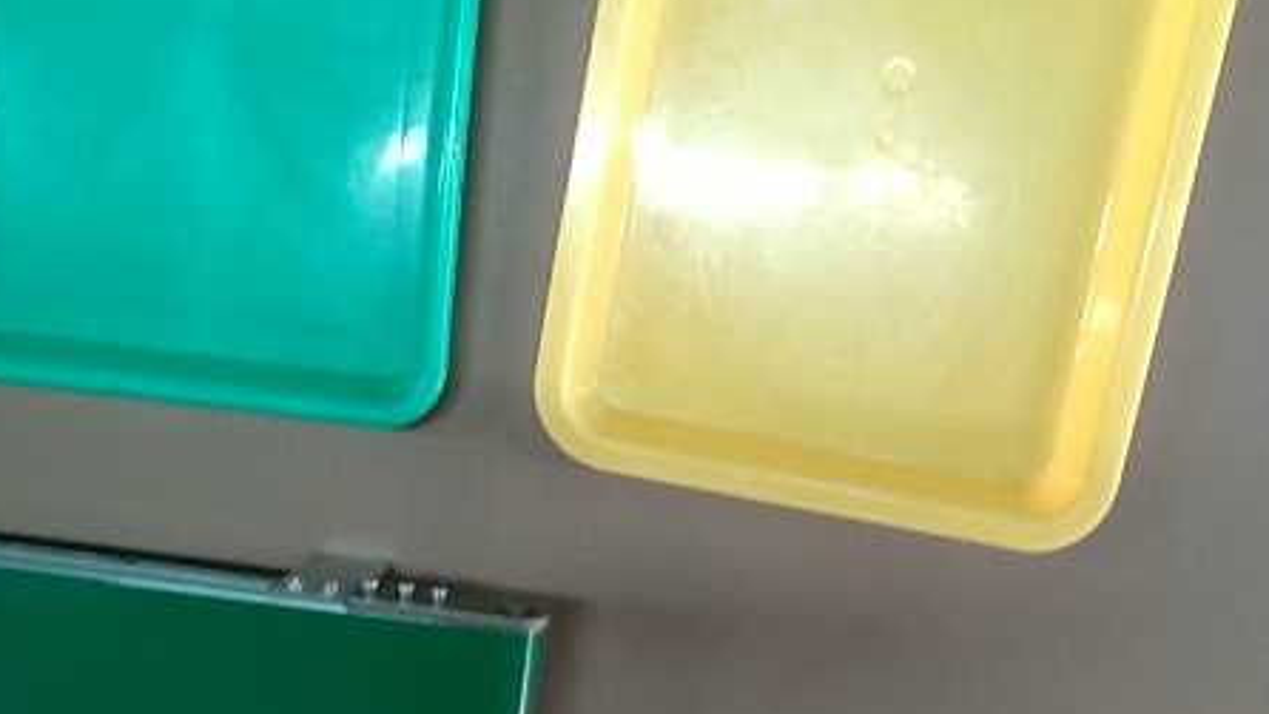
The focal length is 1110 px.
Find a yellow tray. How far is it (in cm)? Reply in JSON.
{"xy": [1142, 322], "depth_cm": 48.4}
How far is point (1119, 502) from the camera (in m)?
0.523
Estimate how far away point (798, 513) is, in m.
0.522
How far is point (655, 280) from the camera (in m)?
0.503
